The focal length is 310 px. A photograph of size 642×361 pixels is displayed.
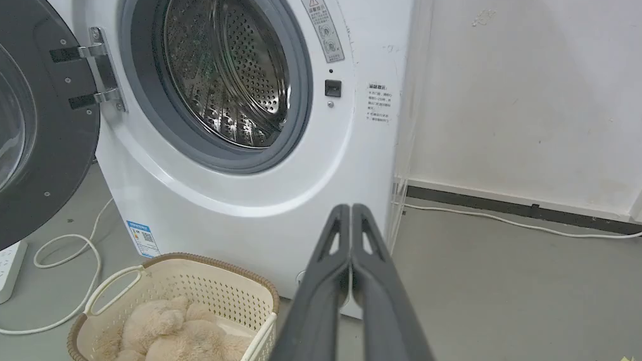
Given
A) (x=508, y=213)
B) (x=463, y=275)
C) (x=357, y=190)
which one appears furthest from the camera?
(x=508, y=213)

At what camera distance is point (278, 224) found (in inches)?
22.09

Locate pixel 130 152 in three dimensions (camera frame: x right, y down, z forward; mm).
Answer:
(-359, -53, 614)

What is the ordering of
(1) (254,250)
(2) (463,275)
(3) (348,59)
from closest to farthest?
(3) (348,59), (1) (254,250), (2) (463,275)

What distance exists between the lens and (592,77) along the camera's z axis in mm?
708

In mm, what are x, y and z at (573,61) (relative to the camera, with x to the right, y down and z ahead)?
(610, -291, 709)

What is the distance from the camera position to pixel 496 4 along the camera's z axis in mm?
721

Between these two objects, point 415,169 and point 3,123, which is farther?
point 415,169

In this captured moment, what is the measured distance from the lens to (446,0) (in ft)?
2.484

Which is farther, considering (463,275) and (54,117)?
(463,275)

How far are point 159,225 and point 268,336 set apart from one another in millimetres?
378

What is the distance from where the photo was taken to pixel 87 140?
552 millimetres

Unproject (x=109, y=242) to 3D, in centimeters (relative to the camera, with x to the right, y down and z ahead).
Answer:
(-59.1, 17.3, 89.5)

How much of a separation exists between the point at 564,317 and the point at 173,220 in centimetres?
87.3

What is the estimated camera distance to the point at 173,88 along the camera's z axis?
0.610 m

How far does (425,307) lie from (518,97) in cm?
59.4

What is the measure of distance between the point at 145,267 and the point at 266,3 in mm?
506

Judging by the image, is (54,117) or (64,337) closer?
(54,117)

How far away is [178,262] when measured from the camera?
0.623m

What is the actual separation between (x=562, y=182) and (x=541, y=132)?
17.1 cm

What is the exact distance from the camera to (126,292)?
57.1 cm

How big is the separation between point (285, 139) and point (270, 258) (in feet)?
0.831

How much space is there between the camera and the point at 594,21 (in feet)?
2.167
